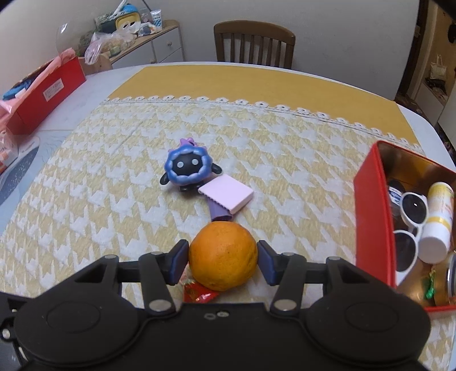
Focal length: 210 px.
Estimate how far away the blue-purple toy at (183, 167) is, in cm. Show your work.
Real span ≈ 5.9 cm
Endpoints: (161, 184), (207, 151)
Apparent span = √((207 − 161)² + (184 − 151)²) = 57 px
Distance from the camera = focal length × real span ÷ apparent span = 210 × 5.9 ÷ 57 = 21.7 cm
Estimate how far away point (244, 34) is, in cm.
83.5
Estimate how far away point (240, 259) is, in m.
0.12
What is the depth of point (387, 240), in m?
0.12
